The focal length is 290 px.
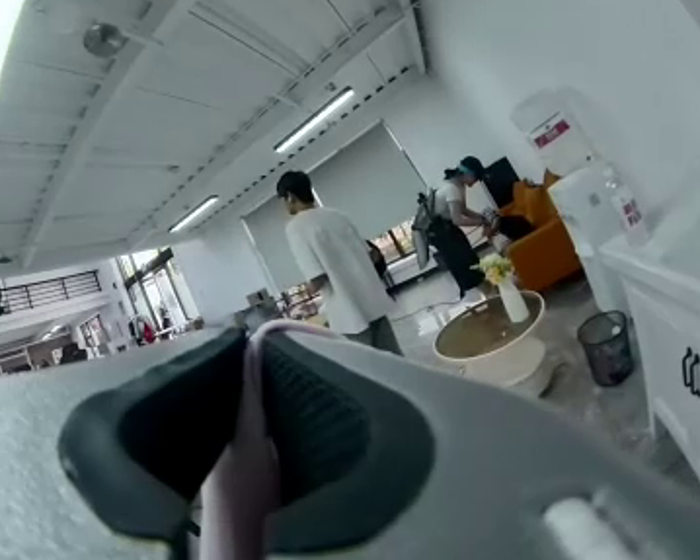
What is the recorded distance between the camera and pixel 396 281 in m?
5.53

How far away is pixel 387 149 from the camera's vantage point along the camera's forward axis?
15.750 ft

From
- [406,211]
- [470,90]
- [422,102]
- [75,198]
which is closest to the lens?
[75,198]

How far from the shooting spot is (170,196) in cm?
374.2

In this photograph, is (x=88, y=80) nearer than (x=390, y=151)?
Yes

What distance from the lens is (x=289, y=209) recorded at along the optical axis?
1.69m

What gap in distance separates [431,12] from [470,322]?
2749mm

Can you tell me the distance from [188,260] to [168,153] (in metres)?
2.50

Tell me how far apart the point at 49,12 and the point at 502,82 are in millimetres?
3246

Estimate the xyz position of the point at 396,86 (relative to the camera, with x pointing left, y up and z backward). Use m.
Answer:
(-0.958, 3.043, -4.309)

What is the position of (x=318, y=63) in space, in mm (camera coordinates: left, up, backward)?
(205, 2366, -2725)

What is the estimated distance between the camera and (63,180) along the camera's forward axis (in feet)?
5.65

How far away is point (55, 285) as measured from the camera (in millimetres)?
3247

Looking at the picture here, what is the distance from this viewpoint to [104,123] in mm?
1441

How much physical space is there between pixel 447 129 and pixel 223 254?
14.525ft

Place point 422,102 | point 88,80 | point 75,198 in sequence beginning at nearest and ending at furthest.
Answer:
point 88,80, point 75,198, point 422,102

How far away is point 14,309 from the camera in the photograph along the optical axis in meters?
2.79

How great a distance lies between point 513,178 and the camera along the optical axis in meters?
3.83

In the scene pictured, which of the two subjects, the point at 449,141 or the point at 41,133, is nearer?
the point at 41,133

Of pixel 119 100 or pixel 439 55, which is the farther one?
pixel 439 55

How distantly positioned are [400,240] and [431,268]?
70.5 centimetres

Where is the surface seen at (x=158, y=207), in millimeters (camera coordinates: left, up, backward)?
(2969, 1017, -3889)

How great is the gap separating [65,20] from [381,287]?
2.27 metres
